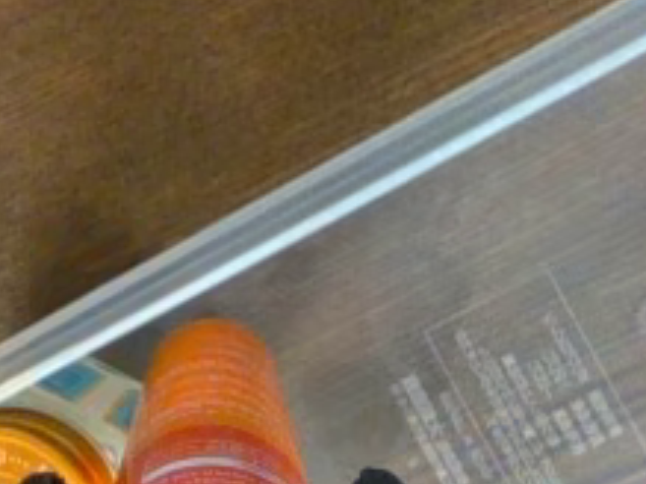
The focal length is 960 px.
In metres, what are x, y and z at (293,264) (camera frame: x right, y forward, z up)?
(-0.007, 0.213, -0.005)

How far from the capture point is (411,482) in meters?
0.22

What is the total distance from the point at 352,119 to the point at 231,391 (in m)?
0.09

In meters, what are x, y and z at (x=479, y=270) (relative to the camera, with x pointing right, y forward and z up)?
(0.033, 0.211, -0.006)

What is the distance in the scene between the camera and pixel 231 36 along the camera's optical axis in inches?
8.16

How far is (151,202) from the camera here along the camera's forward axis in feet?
0.70

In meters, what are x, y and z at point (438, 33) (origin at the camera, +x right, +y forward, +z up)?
(0.024, 0.206, 0.045)

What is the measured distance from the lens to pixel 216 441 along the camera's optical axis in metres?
0.12

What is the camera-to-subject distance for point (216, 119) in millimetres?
210

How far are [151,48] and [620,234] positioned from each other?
0.355 ft

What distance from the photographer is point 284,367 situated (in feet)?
0.71

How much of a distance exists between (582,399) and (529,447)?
0.60 inches

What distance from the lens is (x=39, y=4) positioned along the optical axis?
0.21 metres

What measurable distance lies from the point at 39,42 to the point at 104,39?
0.050ft

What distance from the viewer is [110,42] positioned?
0.21 m

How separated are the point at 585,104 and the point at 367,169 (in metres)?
0.11

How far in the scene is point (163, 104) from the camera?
20.9 cm

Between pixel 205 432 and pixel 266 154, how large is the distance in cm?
10.1
